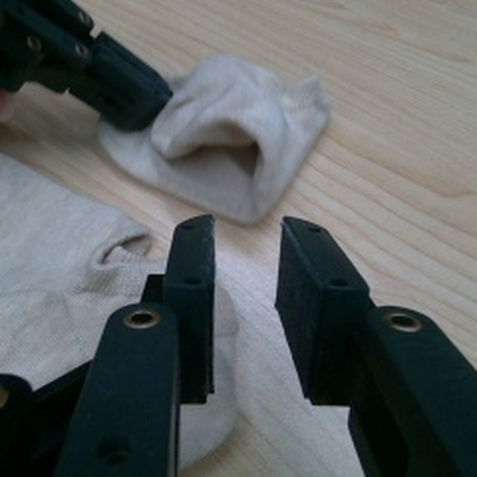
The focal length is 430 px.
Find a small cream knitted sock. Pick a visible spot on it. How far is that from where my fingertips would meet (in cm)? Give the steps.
Where the fingertips would meet: pixel (246, 263), depth ≈ 11.2 cm
Small cream knitted sock: pixel (223, 150), depth ≈ 17.5 cm
Forward = object depth - fingertip depth = 17.5 - 11.2 = 6.3 cm
Right of the fingertips ≈ -0.4 cm
Down from the fingertips ≈ -4.2 cm
Distance = √(forward² + right² + down²) = √(6.3² + (-0.4)² + (-4.2)²) = 7.6 cm
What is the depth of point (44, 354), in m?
0.136
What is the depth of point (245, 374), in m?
0.136
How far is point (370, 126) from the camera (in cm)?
20.9
